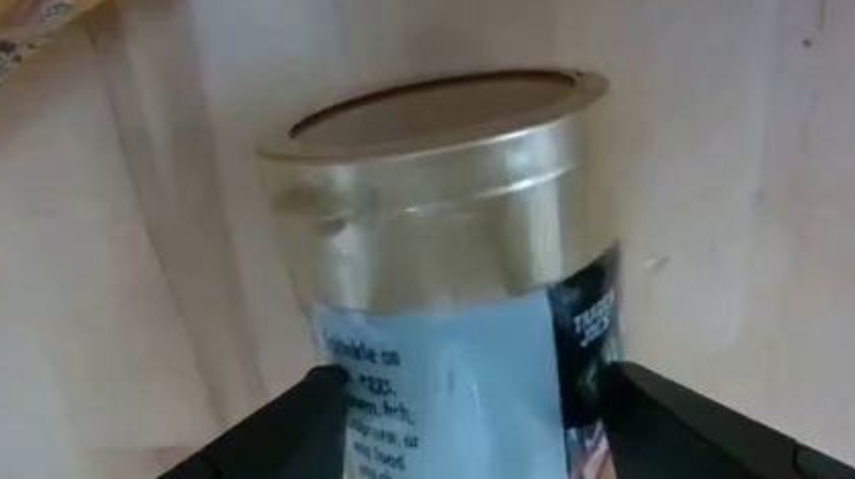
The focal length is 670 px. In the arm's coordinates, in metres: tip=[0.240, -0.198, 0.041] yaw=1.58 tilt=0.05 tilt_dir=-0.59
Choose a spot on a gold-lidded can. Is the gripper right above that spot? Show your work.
Gold-lidded can: at (472, 433)
Spot straight below the gripper: (489, 401)
Error right in the image ≈ -0.003 m
Error up in the image ≈ -0.001 m
Image right, in the arm's axes = (cos(yaw), sin(yaw)) = (cos(1.58), sin(1.58)) = (-0.009, 1.000)
Image up, in the arm's axes = (-sin(yaw), cos(yaw)) = (-1.000, -0.009)
Move = error right × image right + error up × image up = -0.003 × (-0.009, 1.000) + (-0.001) × (-1.000, -0.009) = (0.001, -0.003) m
Goal = tip + move = (0.240, -0.198) + (0.001, -0.003) = (0.241, -0.201) m
Distance to move = √(0.001² + (-0.003)²) = 0.003 m
Lined up (within 0.02 m)? 0.003 < 0.02, so yes
